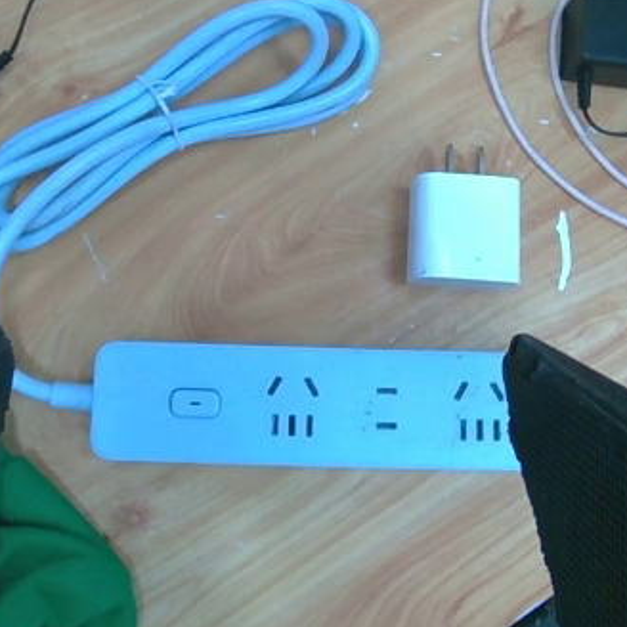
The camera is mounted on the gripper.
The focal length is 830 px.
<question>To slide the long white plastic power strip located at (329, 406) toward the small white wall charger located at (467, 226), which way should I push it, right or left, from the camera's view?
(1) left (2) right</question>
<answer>2</answer>
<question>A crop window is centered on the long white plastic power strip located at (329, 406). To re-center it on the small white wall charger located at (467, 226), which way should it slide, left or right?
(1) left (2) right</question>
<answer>2</answer>
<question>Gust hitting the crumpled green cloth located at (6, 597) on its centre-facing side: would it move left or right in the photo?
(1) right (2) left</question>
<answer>2</answer>
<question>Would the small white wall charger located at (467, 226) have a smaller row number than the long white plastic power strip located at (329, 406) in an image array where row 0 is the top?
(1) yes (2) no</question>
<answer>1</answer>
